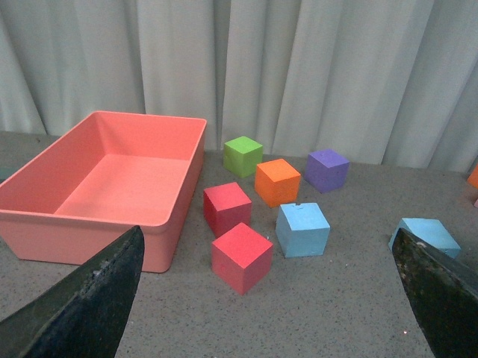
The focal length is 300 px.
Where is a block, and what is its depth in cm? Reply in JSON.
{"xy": [241, 253], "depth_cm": 38.5}
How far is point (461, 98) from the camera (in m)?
0.634
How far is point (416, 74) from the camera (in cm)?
62.3
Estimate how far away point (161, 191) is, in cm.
57.8
